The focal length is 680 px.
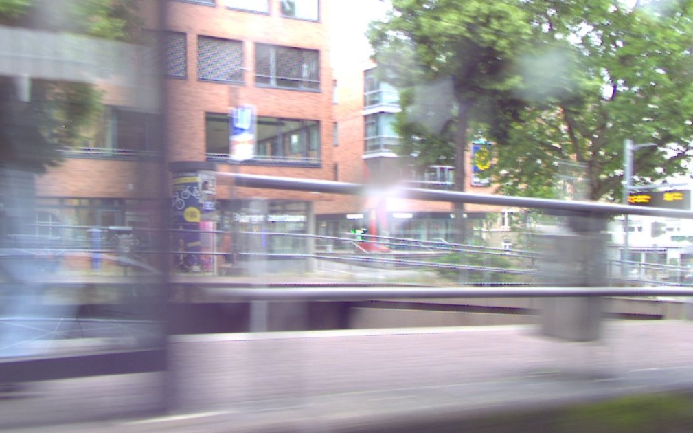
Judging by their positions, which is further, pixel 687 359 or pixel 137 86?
pixel 687 359

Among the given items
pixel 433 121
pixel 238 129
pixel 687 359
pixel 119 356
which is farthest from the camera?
pixel 433 121

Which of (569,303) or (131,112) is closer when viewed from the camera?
(131,112)

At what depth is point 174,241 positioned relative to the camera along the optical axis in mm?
2426

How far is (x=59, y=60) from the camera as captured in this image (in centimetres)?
227

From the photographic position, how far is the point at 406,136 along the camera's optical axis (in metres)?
25.7

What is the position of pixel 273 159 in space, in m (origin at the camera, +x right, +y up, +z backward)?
(-3.47, 2.56, -31.78)

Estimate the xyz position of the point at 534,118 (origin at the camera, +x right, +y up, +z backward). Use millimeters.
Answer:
(9129, 4617, -35455)

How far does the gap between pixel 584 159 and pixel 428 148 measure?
24.5 ft

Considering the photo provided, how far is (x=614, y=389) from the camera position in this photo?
152 inches

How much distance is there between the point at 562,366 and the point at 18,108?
11.5 feet

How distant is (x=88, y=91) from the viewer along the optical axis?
232cm

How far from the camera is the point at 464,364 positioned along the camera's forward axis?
4482 millimetres

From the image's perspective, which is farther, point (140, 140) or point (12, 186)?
point (12, 186)

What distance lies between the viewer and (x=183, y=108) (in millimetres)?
2442

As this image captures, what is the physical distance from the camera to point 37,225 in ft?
10.1

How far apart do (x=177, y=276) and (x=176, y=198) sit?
0.91ft

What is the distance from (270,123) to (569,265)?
101 ft

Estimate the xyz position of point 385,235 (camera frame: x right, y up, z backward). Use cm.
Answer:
(294, -145, -5412)

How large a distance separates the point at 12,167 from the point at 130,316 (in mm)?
835

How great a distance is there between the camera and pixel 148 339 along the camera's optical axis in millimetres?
2352

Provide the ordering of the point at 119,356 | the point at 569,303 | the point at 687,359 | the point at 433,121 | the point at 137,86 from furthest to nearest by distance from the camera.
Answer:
the point at 433,121, the point at 687,359, the point at 569,303, the point at 119,356, the point at 137,86

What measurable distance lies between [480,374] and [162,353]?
236cm
